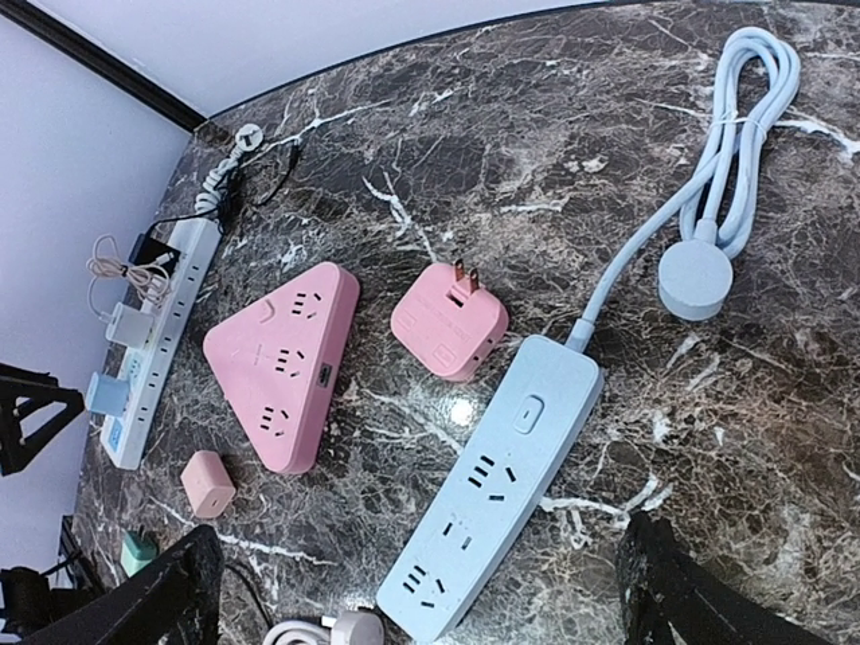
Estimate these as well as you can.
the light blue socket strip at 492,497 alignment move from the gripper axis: Right 3.6 centimeters, then down 8.0 centimeters.
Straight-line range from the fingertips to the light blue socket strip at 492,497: 12.7 centimeters.
